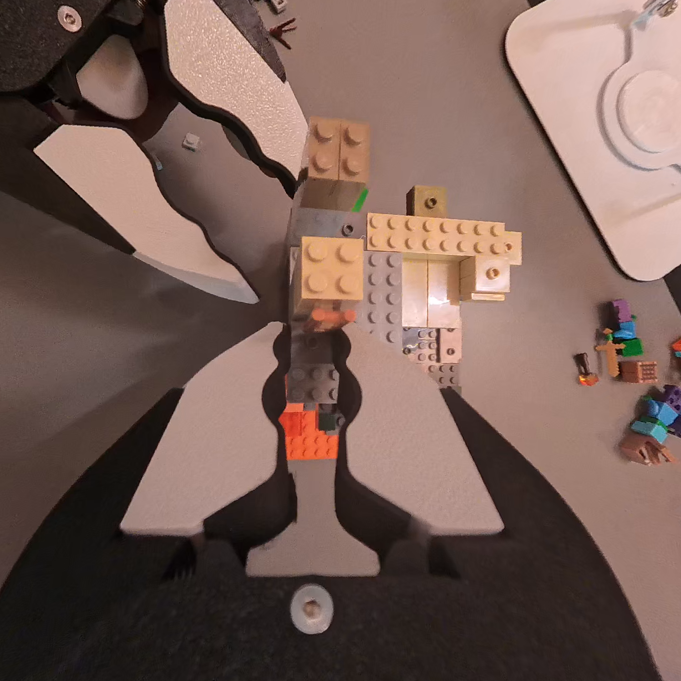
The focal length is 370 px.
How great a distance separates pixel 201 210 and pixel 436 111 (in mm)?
184

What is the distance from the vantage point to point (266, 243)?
0.800ft

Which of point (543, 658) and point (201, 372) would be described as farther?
point (201, 372)

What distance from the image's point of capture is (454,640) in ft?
0.154

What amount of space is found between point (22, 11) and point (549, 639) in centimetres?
17.8

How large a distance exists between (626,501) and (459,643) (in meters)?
0.338

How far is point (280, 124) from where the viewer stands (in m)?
0.139

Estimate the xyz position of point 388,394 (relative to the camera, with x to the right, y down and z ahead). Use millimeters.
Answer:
(12, 14, 93)

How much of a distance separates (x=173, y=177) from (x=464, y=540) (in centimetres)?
25.4

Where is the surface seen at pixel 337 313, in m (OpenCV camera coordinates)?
(-0.001, -0.008, 0.108)

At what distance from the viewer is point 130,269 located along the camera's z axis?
0.732 ft

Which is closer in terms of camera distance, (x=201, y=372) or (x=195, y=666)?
(x=195, y=666)

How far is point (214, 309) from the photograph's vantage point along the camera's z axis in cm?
23.4

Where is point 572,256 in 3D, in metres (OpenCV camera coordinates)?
(0.176, -0.064, 0.299)

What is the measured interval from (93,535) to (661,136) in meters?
0.424

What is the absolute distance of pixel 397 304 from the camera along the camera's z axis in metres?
0.160

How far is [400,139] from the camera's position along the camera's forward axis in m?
0.269

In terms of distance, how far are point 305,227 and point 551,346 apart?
23.9cm

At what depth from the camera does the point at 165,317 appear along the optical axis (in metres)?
0.227

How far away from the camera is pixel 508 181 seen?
0.288 m
